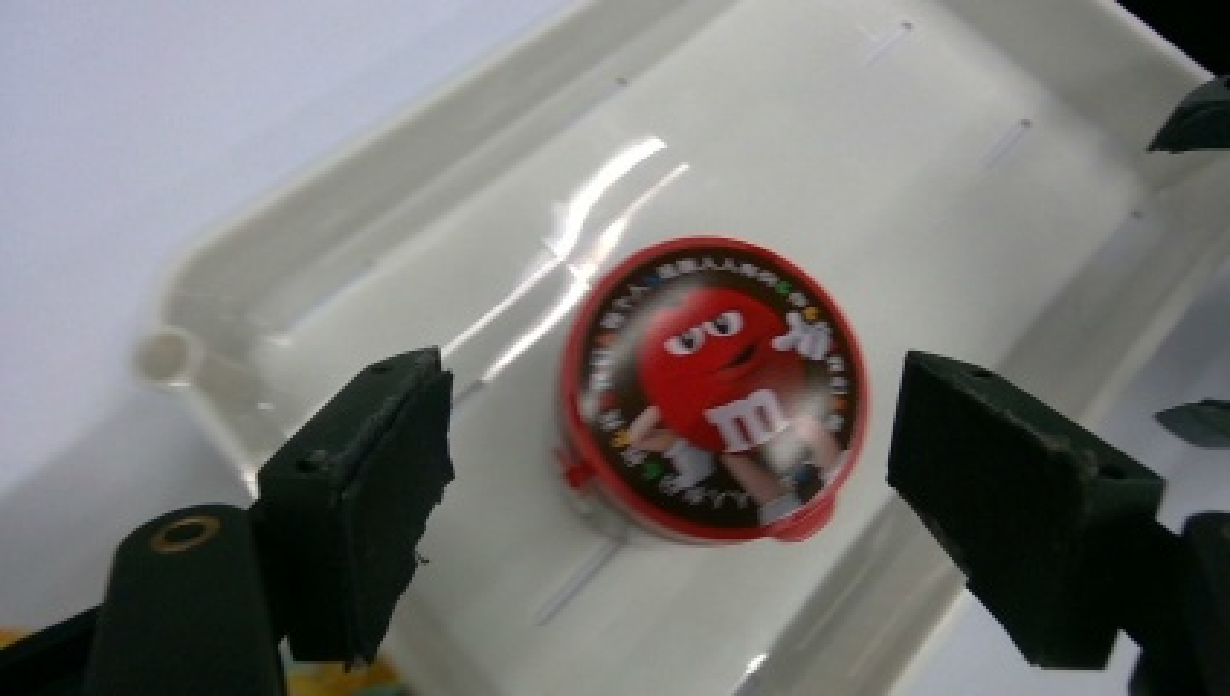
[request] Before I do anything, I need to know how wide the round red-rimmed tin @ (715,390) is.
(A) 10.5cm
(B) 17.1cm
(C) 6.4cm
(D) 3.9cm
[reply] C
[request] The round red-rimmed tin @ (715,390) is how far from the camera?
(A) 12.7cm
(B) 6.0cm
(C) 8.7cm
(D) 18.5cm
[reply] A
